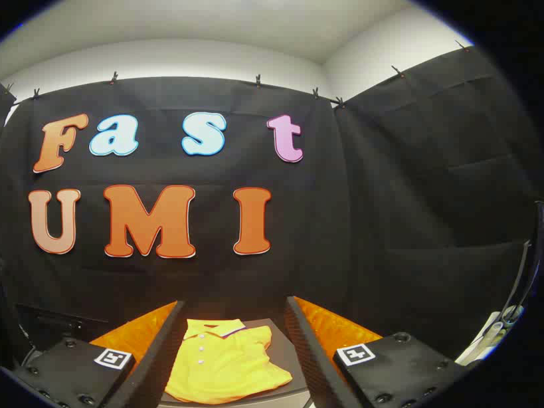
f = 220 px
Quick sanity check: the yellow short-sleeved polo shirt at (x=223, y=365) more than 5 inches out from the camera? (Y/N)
Y

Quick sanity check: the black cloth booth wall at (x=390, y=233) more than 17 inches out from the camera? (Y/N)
Y

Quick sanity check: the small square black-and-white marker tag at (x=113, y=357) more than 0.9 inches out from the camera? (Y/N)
Y

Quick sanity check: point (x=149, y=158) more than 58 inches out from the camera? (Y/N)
N

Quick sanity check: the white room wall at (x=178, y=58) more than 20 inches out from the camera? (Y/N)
Y

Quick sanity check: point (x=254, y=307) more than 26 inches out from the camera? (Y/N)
Y

